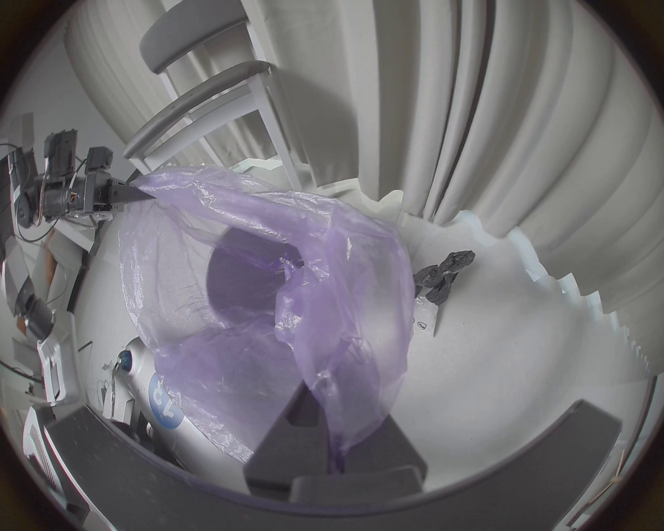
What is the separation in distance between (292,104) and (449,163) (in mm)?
393

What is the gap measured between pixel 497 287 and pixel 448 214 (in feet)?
0.81

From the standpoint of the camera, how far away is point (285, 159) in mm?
395

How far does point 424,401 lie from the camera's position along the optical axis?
1.042 ft

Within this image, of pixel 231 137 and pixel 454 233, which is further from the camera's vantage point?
pixel 231 137

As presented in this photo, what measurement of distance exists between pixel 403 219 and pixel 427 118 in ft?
0.99

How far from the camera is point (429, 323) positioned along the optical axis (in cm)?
35.3

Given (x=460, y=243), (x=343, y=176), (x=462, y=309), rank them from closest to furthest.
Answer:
1. (x=462, y=309)
2. (x=460, y=243)
3. (x=343, y=176)

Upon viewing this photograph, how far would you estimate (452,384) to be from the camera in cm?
32.0

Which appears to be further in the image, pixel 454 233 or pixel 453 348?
pixel 454 233

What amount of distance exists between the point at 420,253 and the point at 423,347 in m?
0.25

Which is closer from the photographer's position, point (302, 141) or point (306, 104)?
point (306, 104)

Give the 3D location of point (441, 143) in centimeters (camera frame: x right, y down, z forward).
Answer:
(22.2, -24.7, 28.3)

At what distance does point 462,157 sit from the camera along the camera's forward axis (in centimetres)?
27.5

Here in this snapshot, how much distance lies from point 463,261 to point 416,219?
27.3 centimetres

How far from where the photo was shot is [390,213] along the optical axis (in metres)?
0.54

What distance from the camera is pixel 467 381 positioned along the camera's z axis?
31.3 centimetres

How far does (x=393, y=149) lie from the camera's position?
0.39 metres

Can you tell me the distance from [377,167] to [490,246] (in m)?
0.42

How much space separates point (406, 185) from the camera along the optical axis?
1.422 feet

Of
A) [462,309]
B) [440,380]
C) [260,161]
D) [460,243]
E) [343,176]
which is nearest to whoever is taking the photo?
[440,380]

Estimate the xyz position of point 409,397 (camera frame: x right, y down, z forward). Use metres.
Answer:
(0.174, 0.296, 0.329)

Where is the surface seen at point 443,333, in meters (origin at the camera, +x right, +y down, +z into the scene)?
(0.270, 0.162, 0.375)
